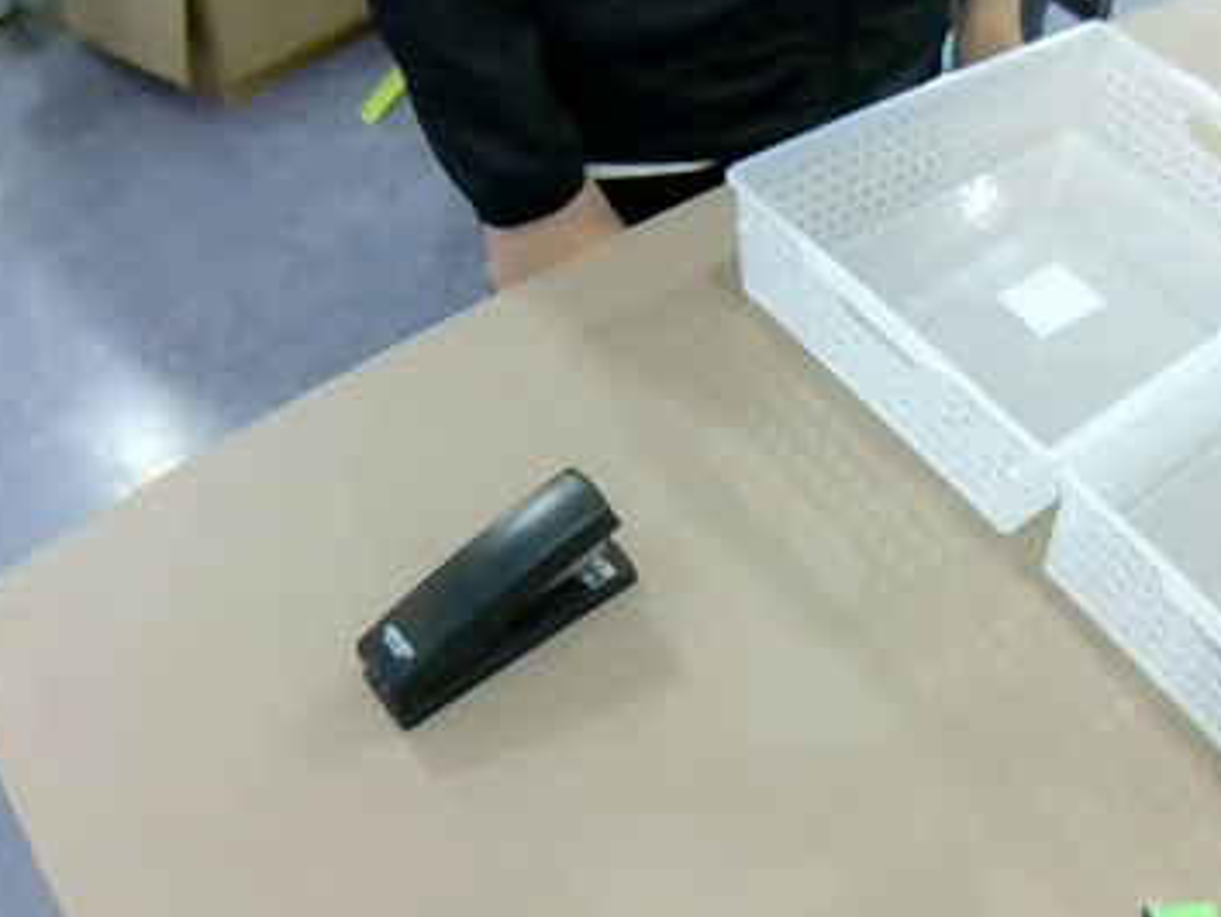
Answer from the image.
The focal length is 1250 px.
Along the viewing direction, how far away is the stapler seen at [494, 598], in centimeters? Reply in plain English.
Measured from the camera, the stapler seen at [494, 598] is 47.4 cm away.
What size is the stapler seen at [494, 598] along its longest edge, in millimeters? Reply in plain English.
The maximum extent of the stapler seen at [494, 598] is roughly 116 mm.
